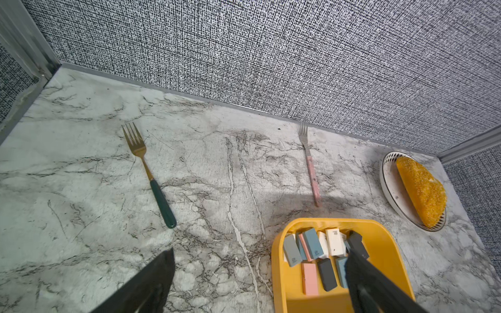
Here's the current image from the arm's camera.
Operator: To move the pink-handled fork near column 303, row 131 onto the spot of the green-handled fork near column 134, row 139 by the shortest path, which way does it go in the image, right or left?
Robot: left
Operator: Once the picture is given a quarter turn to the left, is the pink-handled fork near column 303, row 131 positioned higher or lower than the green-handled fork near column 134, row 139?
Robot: higher
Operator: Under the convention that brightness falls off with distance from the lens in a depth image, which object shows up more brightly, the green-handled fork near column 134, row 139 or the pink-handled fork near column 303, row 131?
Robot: the green-handled fork
